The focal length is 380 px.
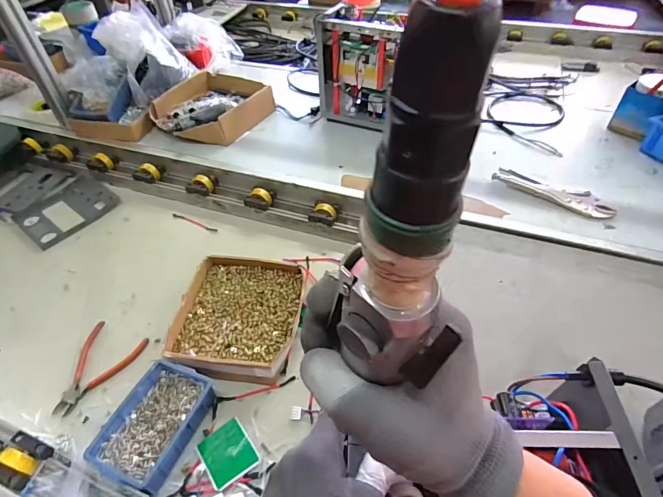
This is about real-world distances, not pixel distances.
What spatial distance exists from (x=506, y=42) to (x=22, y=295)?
162.2 cm

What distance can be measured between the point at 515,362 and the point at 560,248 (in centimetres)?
25.0

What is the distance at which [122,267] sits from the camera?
76.1cm

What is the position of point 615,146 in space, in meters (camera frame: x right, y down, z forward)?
(0.634, -0.227, 0.854)

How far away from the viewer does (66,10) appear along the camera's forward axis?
1.169 meters

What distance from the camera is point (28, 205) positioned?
0.885 metres

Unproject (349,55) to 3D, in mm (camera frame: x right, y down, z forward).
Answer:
(39, -425, 841)

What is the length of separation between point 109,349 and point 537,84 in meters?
1.339

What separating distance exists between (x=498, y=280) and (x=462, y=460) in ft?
1.619

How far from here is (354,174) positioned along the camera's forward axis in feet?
2.665

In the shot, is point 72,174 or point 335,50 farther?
point 72,174

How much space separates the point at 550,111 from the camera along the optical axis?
37.82 inches

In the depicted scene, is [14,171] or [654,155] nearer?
[654,155]

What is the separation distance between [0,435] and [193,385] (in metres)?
0.265

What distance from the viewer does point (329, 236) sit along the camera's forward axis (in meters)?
0.779

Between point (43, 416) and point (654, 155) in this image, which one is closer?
point (43, 416)

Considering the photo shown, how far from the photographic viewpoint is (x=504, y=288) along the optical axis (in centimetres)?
60.6

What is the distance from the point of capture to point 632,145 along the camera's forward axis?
84.9cm

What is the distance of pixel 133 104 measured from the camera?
0.955 meters

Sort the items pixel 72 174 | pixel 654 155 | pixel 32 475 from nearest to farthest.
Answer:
1. pixel 32 475
2. pixel 654 155
3. pixel 72 174

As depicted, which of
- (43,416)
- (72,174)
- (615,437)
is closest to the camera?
(615,437)

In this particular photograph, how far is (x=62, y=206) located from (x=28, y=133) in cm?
29.0

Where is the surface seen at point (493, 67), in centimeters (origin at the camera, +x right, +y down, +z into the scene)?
(55.9, -62.4, 131.8)
